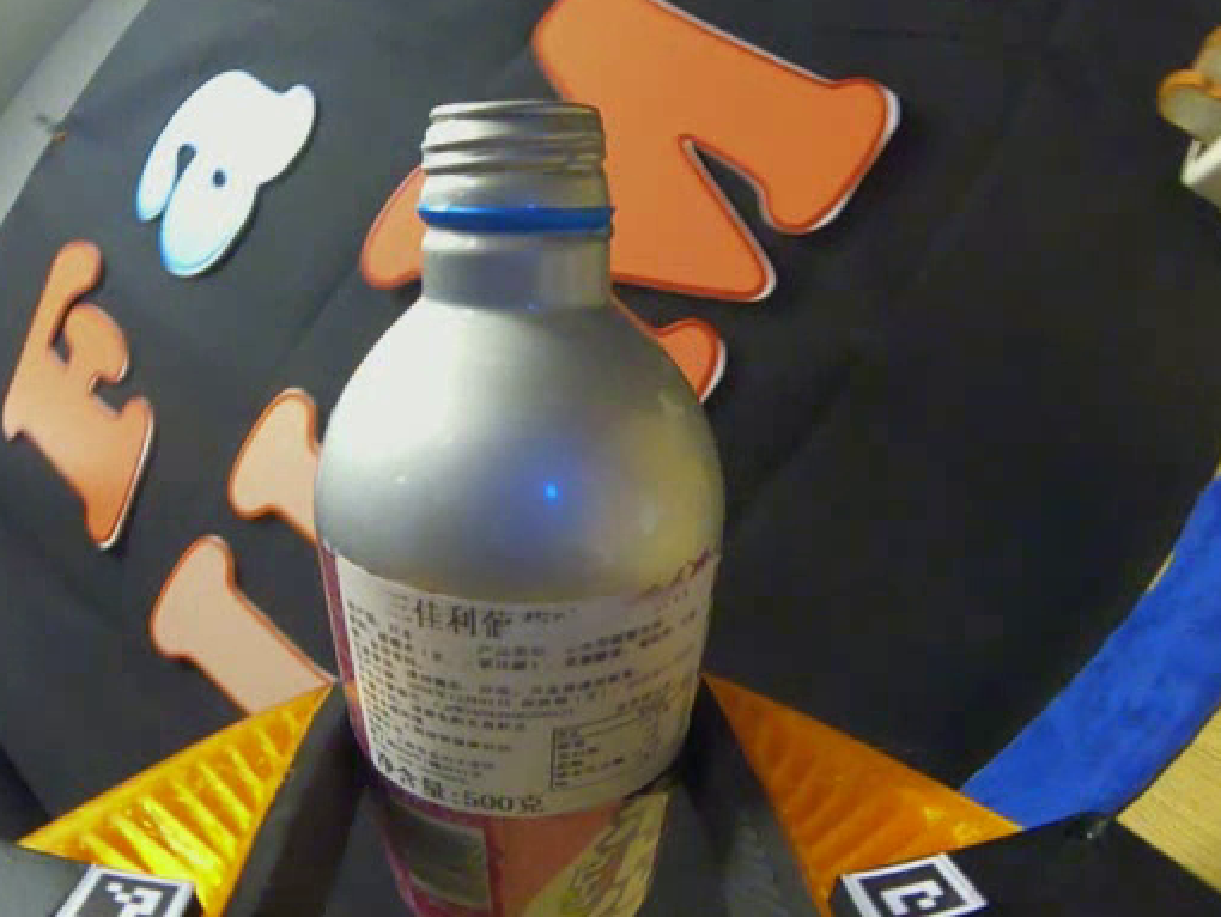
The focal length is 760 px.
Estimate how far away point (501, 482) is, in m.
0.088
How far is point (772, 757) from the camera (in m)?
0.099
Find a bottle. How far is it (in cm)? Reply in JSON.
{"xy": [520, 506], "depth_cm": 8.7}
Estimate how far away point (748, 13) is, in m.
0.533
